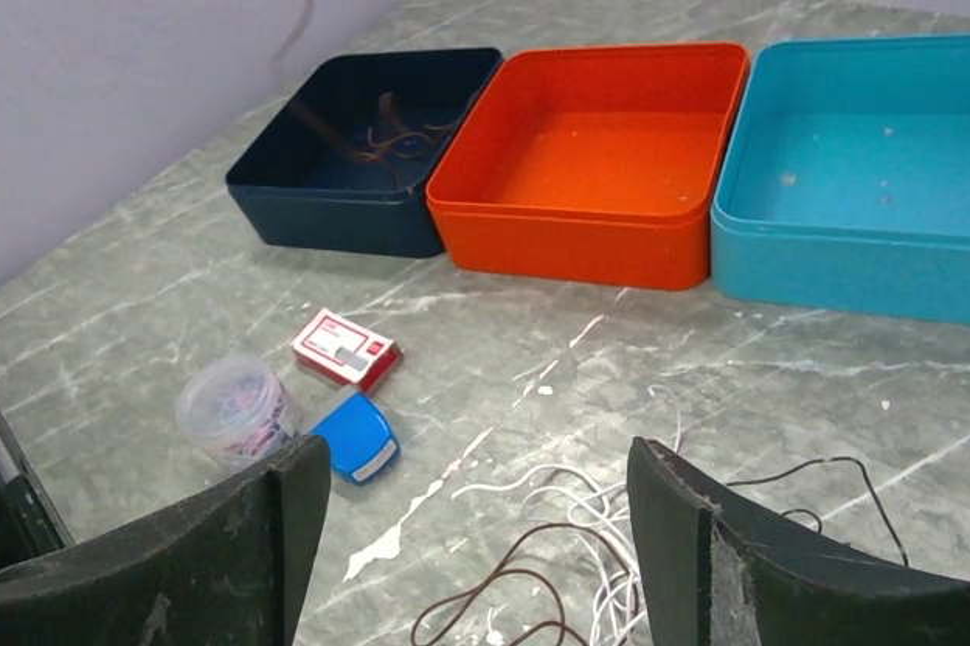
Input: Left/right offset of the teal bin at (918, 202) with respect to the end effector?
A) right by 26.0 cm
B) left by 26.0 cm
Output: A
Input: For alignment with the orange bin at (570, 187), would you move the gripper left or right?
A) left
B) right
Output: B
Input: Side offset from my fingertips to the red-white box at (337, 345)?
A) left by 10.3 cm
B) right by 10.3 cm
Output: A
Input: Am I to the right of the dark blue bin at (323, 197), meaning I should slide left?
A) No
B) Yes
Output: B
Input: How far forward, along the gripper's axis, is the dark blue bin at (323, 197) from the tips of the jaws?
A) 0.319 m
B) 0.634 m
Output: A
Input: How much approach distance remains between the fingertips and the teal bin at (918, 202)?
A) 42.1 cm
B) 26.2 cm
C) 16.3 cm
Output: B
